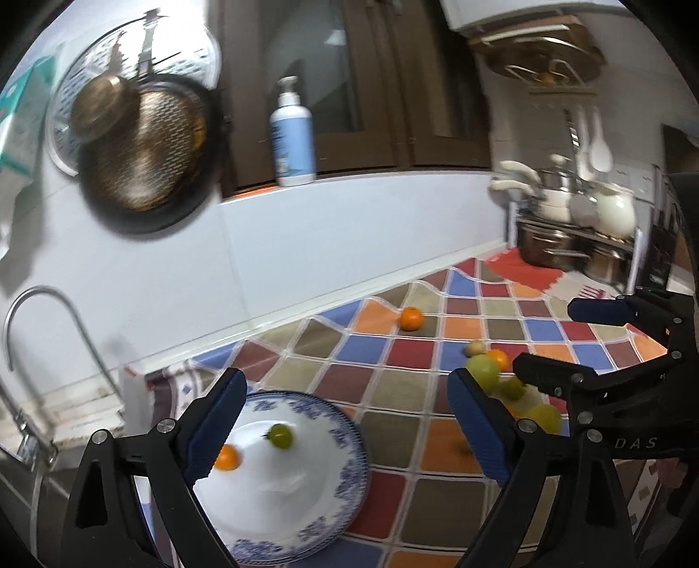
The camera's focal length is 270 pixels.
Operator: Quick sanity check: the small green fruit located at <280, 436> more than 300 mm out from the camera? Yes or no?
Robot: no
Operator: Quick sanity check: the small orange fruit located at <227, 457> more than 510 mm out from the camera? Yes or no?
Robot: no
Operator: Quick sanity check: the spot at <376, 518> more than 400 mm out from the camera? Yes or no?
Robot: no
Operator: Quick sanity check: the spot at <377, 73> more than 300 mm out from the camera? Yes or no?
Robot: yes
Operator: Quick sanity check: the spot at <440, 231> more than 1000 mm out from the camera? Yes or no?
Robot: no
Operator: Quick sanity check: the spot at <138, 372> more than 160 mm out from the camera? Yes or no?
Robot: yes
Operator: Checking: how far is the spot at <567, 234> from my camera right now? Answer in a sentence.
Robot: The distance from the camera to the spot at <567, 234> comes out to 508 mm.
Operator: Let me know the depth of the spot at <362, 242>. Answer in a sentence.
Robot: The camera sees the spot at <362, 242> at a depth of 466 mm.
